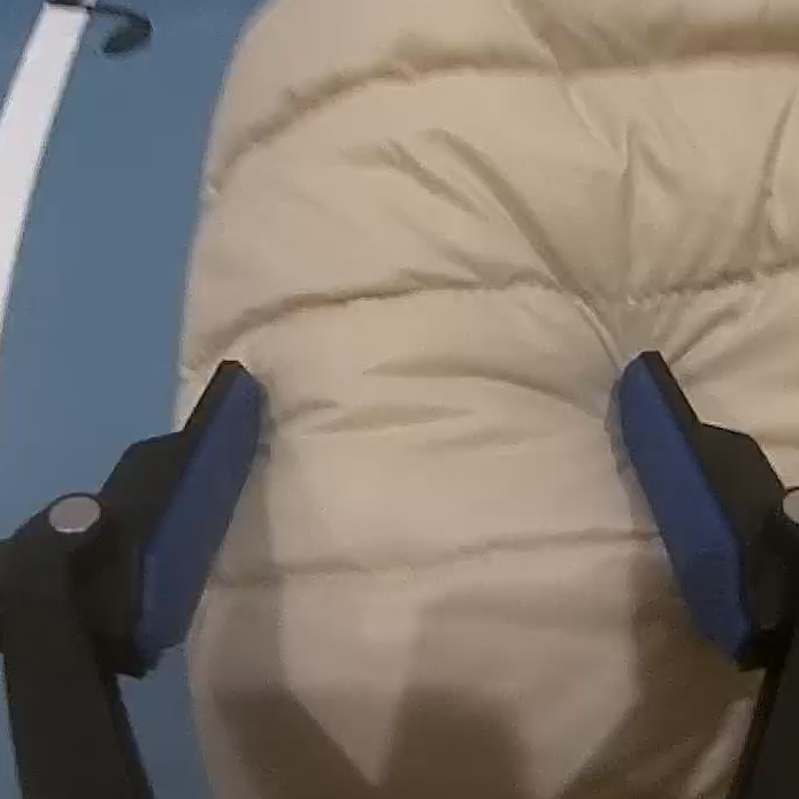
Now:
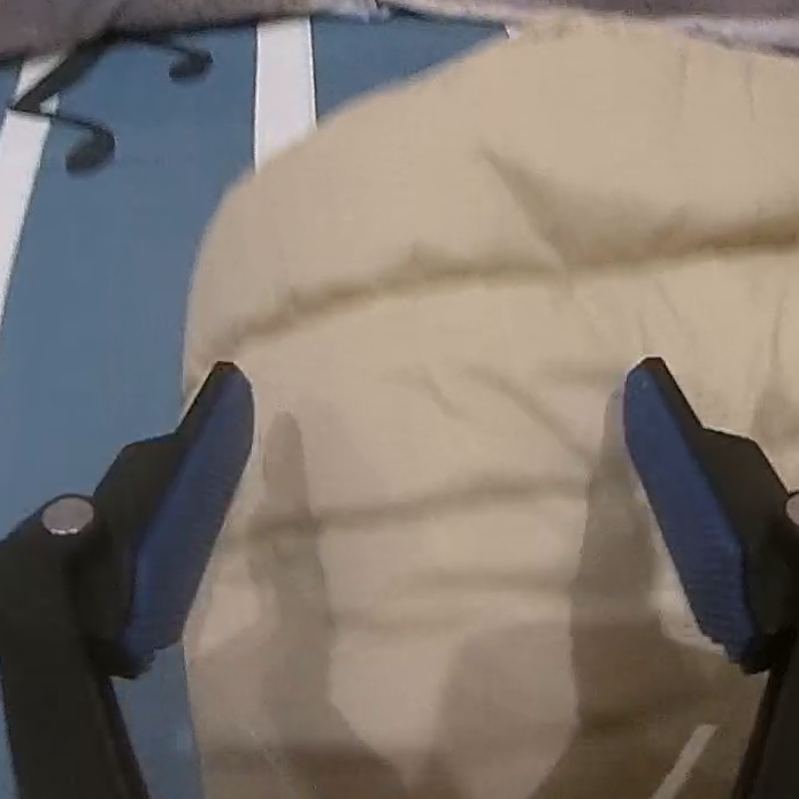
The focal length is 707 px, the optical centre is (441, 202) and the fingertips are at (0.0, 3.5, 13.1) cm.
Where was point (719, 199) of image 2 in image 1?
out of view
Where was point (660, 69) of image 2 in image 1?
out of view
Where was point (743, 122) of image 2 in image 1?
out of view
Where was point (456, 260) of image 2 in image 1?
[448, 49]
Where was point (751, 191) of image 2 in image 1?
out of view
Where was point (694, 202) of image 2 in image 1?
out of view
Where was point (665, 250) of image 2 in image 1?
[664, 49]
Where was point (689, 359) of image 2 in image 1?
[682, 161]
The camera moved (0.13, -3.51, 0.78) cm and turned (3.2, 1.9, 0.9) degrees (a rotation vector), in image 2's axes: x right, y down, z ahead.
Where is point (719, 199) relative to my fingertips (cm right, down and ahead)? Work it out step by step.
Match in image 1: out of view, so can't triangulate
Depth by eye ≈ 14.2 cm
Right of the camera ≈ 5.9 cm
Down from the camera ≈ -0.1 cm
Offset = (right, down, depth) − fingertips = (5.9, -0.1, 14.2) − (0.0, 3.5, 13.1) = (5.9, -3.6, 1.1) cm
Is that point where the fingertips would close? no
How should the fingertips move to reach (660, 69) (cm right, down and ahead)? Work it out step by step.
Match in image 1: out of view, so can't triangulate
Depth by eye ≈ 16.5 cm
Right of the camera ≈ 5.3 cm
Down from the camera ≈ -3.3 cm
Offset = (right, down, depth) − fingertips = (5.3, -3.3, 16.5) − (0.0, 3.5, 13.1) = (5.3, -6.8, 3.4) cm
Is that point where the fingertips would close? no
